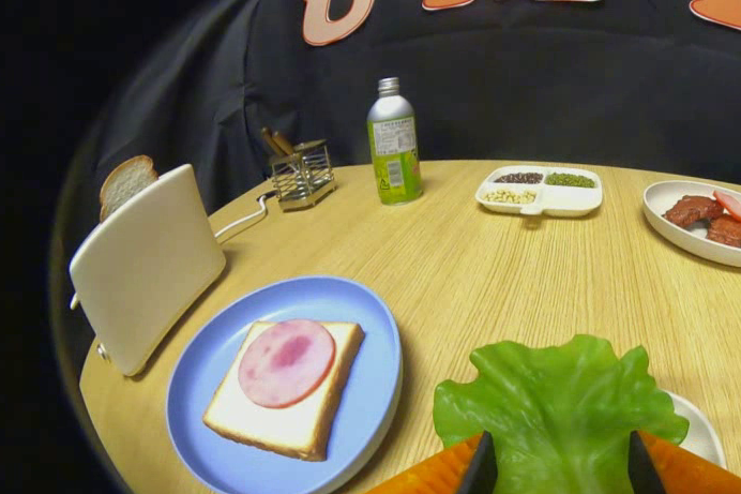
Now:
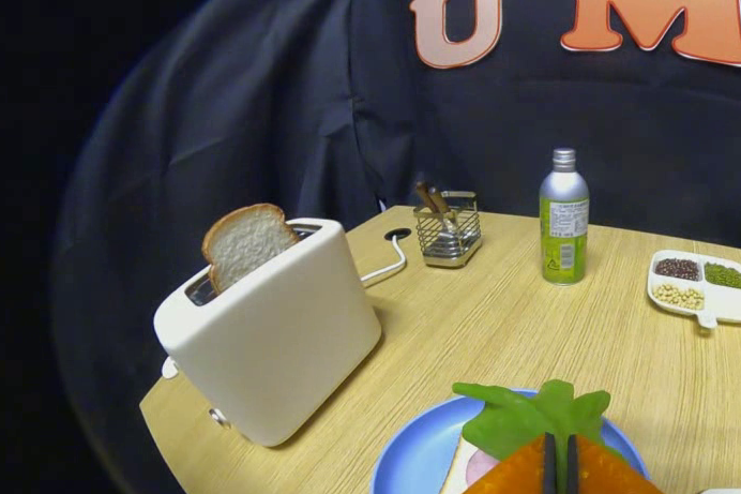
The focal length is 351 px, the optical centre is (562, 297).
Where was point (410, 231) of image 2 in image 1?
[279, 190]
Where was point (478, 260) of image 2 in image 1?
[328, 200]
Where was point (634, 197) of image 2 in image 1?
[489, 133]
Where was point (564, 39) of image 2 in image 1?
[426, 1]
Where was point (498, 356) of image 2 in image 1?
[316, 265]
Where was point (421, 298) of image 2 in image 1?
[268, 236]
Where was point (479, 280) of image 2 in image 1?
[323, 213]
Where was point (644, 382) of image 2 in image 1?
[449, 271]
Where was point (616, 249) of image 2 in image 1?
[464, 173]
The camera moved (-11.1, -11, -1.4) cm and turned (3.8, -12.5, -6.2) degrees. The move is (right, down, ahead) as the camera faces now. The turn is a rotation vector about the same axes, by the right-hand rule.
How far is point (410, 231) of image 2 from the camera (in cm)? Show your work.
In image 1: (279, 190)
Lens distortion: too large to triangulate
Depth by eye ~ 61.8 cm
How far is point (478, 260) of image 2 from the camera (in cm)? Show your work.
In image 1: (328, 200)
Lens distortion: too large to triangulate
Depth by eye ~ 53.3 cm
